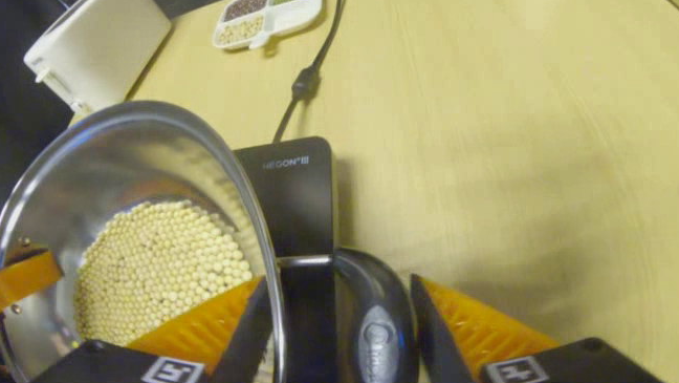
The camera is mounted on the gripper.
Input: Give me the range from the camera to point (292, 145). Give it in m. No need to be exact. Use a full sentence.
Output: The range from the camera to point (292, 145) is 0.23m.
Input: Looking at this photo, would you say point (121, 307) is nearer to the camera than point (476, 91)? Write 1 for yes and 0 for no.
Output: 1
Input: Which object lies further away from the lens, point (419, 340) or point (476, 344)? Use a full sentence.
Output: Ranking point (419, 340) and point (476, 344) by depth, the farther comes out as point (419, 340).
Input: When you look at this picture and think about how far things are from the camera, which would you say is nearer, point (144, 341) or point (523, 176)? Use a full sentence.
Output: Between point (144, 341) and point (523, 176), the one closer to the camera is point (144, 341).
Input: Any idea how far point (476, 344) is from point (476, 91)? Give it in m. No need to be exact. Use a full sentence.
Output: A straight line from point (476, 344) to point (476, 91) would be 0.25m long.
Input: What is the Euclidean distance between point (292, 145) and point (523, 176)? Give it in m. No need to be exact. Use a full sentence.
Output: Measured point to point, point (292, 145) and point (523, 176) are 0.17m apart.
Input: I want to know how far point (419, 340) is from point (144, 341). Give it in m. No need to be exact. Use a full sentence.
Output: A straight line from point (419, 340) to point (144, 341) would be 0.10m long.
